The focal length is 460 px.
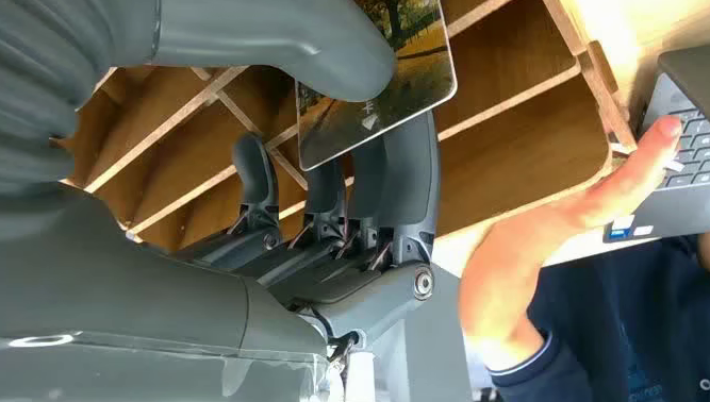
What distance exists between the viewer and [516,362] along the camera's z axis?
1.327ft

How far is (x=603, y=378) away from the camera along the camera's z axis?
1.440 feet

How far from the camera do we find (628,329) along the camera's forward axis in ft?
1.544

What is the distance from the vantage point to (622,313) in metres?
0.481

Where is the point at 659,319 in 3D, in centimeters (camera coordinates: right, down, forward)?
(33.1, 12.9, 47.5)

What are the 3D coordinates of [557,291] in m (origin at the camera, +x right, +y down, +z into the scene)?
(0.235, 0.105, 0.516)

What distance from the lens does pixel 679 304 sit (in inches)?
19.03

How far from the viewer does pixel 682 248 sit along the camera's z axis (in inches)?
21.96

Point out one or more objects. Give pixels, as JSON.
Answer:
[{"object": "card", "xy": [419, 68]}]

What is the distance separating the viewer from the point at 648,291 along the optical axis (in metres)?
0.497

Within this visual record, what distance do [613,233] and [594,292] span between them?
0.212 meters

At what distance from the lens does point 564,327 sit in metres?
0.489
